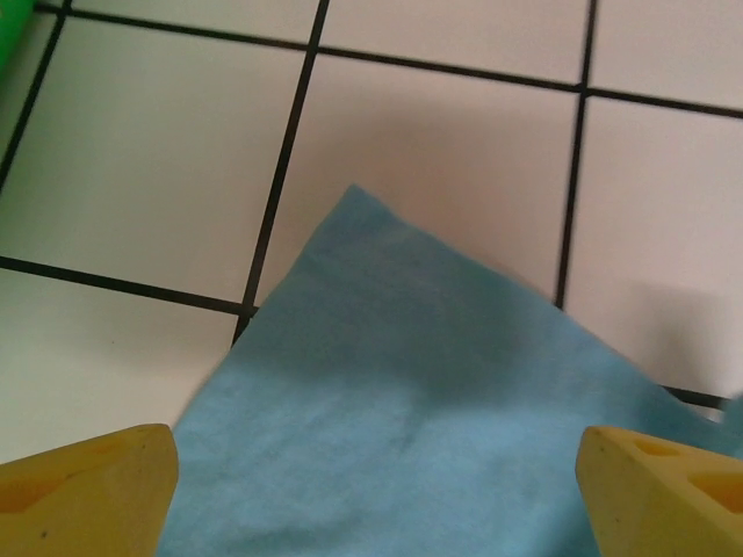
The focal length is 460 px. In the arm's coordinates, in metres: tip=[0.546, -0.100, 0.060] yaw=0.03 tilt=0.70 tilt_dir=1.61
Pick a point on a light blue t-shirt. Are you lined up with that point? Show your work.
Light blue t-shirt: at (406, 406)
Where the gripper would land if it went straight down: (375, 429)
Offset right in the image ~ 0.009 m
Offset up in the image ~ 0.007 m
Image right, in the arm's axes = (cos(yaw), sin(yaw)) = (cos(0.03), sin(0.03)) = (1.000, 0.030)
Image up, in the arm's axes = (-sin(yaw), cos(yaw)) = (-0.030, 1.000)
Move = offset right * image right + offset up * image up = 0.009 * (1.000, 0.030) + 0.007 * (-0.030, 1.000) = (0.009, 0.007) m
Target = tip + move = (0.546, -0.100) + (0.009, 0.007) = (0.555, -0.093) m
Length of the move = sqrt(0.009**2 + 0.007**2) = 0.011 m
Lined up (within 0.02 m)? 0.011 < 0.02, so yes
